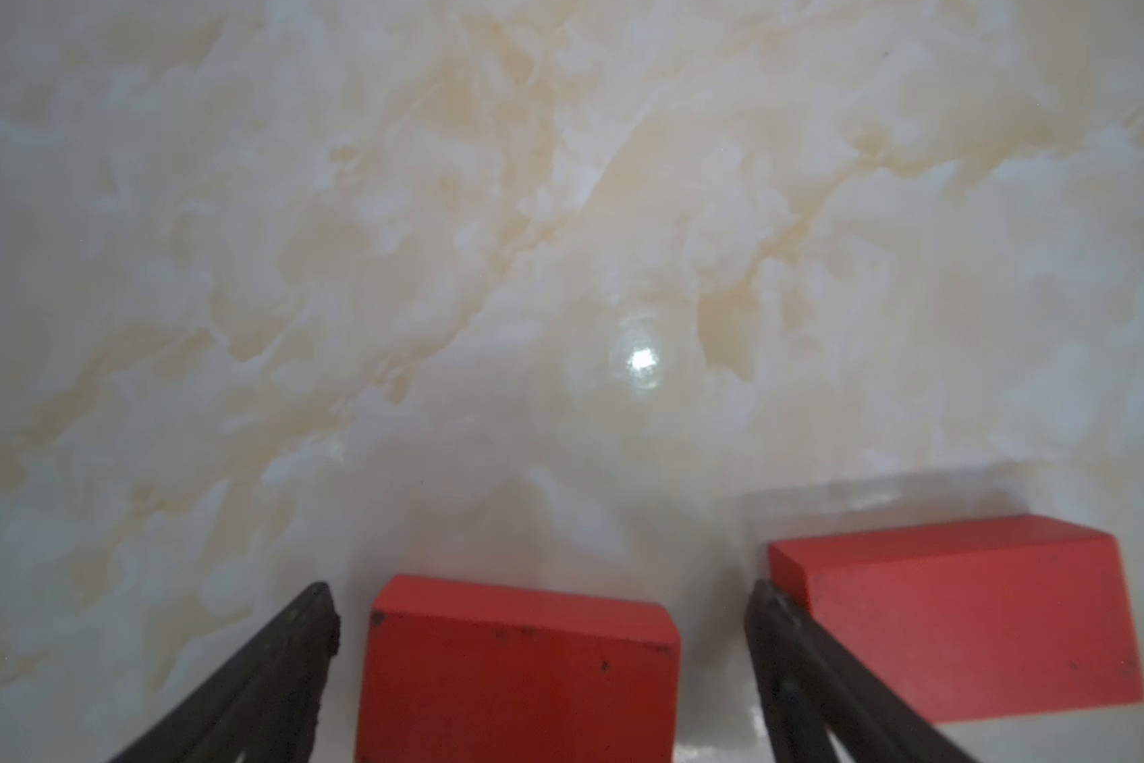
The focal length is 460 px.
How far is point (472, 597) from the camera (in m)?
0.10
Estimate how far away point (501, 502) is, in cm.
10.2
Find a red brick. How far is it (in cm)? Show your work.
Location: (520, 680)
Edges: (364, 669), (677, 698)
Size in the image = sqrt((677 - 364)**2 + (698 - 669)**2) = 314 px
Actual size ~ 6.0 cm
Depth = focal length * actual size / size in the image = 460 * 6.0 / 314 = 8.8 cm
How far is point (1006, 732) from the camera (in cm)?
9.7
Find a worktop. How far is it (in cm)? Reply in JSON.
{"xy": [534, 239], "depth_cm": 10.6}
